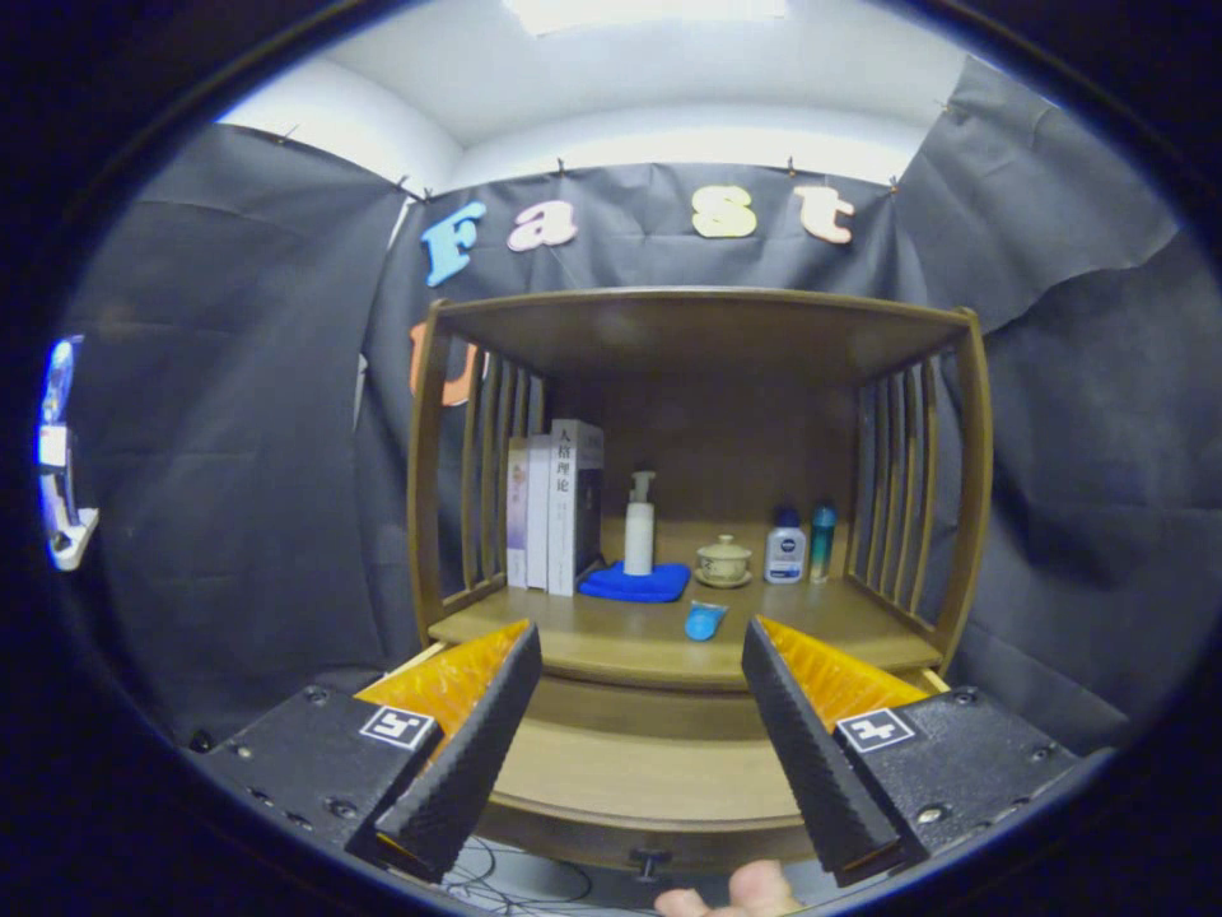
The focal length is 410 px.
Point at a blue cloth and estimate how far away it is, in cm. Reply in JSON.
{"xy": [656, 587], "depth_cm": 52.1}
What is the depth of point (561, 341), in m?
0.469
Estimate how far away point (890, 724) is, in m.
0.061
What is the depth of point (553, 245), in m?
1.024
